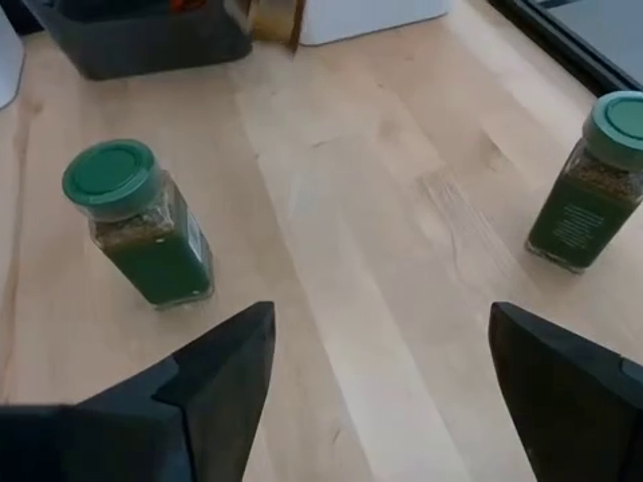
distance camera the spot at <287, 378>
That's 25.6 centimetres.
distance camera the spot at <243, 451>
That's 8.4 centimetres.
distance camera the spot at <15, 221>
That's 34.7 centimetres.
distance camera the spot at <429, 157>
That's 34.7 centimetres.
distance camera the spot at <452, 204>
That's 31.7 centimetres.
